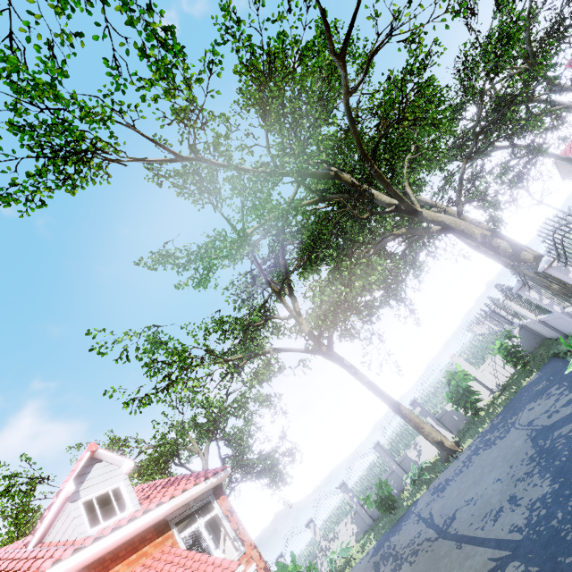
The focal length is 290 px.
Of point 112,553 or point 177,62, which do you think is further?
point 112,553

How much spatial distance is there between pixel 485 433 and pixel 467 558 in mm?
6290

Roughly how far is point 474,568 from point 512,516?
52.1 inches

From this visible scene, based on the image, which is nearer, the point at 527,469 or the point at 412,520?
the point at 527,469

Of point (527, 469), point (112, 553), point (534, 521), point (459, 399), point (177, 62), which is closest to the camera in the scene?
point (534, 521)

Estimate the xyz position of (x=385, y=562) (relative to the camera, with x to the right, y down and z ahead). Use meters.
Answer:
(3.60, 9.98, 10.32)

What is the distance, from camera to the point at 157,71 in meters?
6.49

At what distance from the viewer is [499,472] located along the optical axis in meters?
7.94

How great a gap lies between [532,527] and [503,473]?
2823mm

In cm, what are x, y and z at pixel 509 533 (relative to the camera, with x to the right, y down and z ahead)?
(445, 491, 568)

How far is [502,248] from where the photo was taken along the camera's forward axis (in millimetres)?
9945

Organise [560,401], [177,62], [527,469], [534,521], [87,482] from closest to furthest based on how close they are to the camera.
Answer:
[534,521]
[177,62]
[527,469]
[560,401]
[87,482]

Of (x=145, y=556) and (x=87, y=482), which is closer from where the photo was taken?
(x=145, y=556)

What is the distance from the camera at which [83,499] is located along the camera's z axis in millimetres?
9305

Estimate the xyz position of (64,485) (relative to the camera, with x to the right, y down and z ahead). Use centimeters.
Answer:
(-700, 632, 905)

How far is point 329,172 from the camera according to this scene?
13.5 metres

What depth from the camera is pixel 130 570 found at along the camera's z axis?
27.9 feet

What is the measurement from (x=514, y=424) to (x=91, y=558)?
13416 millimetres

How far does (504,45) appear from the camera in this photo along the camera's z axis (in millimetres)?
13445

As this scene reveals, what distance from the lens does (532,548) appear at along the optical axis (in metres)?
4.89

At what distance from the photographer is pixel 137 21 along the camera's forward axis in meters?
5.77

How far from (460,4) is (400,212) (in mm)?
6532

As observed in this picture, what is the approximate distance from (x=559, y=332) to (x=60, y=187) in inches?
724
